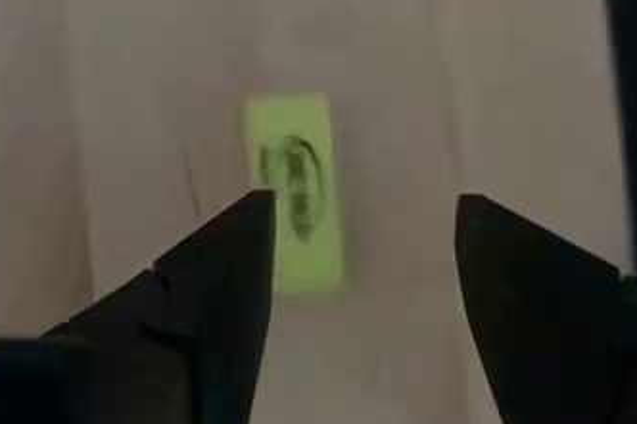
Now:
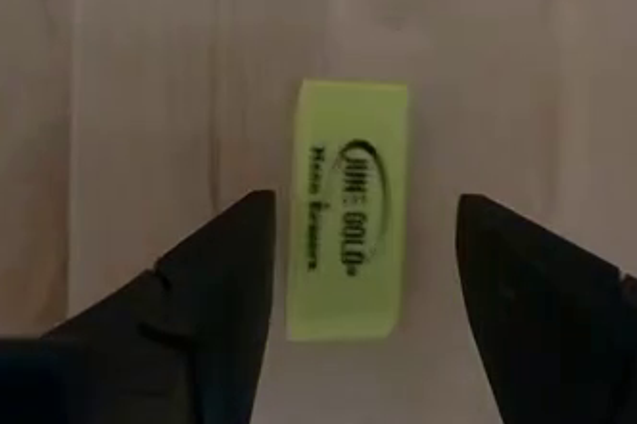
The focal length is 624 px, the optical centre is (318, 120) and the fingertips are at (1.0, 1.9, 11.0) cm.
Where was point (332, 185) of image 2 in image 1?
[279, 174]
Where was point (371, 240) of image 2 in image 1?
[314, 213]
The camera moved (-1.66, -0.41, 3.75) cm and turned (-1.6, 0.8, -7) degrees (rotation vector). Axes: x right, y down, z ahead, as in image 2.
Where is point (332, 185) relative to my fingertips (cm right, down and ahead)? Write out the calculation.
Match in image 1: (279, 174)
Lens distortion: small
Without the rotation = (279, 174) rotated by (1.6, -0.8, 7) degrees = (265, 151)
Disparity in x = 265 - 332 = -67 px
Pixels from centre = 265 - 318 = -53 px
Depth = (focal length × move right - pixels from centre × move ahead) / disparity = (624 × (-1.66) - (-53) × 3.75) / (-67) = (-1035.84 - (-198.75)) / (-67) = -837.09 / (-67) = 12.5 cm
Right of the camera = (x - centre x) × depth / focal length = (332 - 318) × 12.5 / 624 = 0.3 cm
Down from the camera = (y - centre y) × depth / focal length = (185 - 120) × 12.5 / 624 = 1.3 cm
From the fingertips = (right, down, depth) - fingertips = (0.3, 1.3, 12.5) - (1.0, 1.9, 11.0) = (-0.7, -0.6, 1.5) cm
Between the fingers? no
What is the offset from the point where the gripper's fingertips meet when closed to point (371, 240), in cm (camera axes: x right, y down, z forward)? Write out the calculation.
Match in image 1: (314, 213)
Lens distortion: small
Without the rotation = (314, 213) rotated by (1.6, -0.8, 7) degrees = (295, 194)
Disparity in x = 295 - 371 = -76 px
Pixels from centre = 295 - 318 = -23 px
Depth = (focal length × move right - pixels from centre × move ahead) / disparity = (624 × (-1.66) - (-23) × 3.75) / (-76) = (-1035.84 - (-86.25)) / (-76) = -949.59 / (-76) = 12.5 cm
Right of the camera = (x - centre x) × depth / focal length = (371 - 318) × 12.5 / 624 = 1.1 cm
Down from the camera = (y - centre y) × depth / focal length = (240 - 120) × 12.5 / 624 = 2.4 cm
From the fingertips = (right, down, depth) - fingertips = (1.1, 2.4, 12.5) - (1.0, 1.9, 11.0) = (0.1, 0.5, 1.5) cm
Between the fingers? maybe
